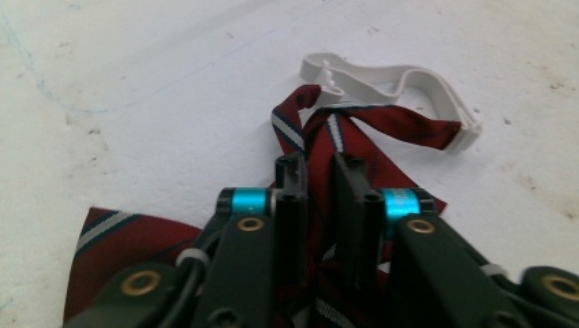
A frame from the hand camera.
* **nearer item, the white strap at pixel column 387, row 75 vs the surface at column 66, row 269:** the surface at column 66, row 269
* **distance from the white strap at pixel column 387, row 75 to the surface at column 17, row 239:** 0.16 meters
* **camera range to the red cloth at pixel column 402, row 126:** 0.11 meters
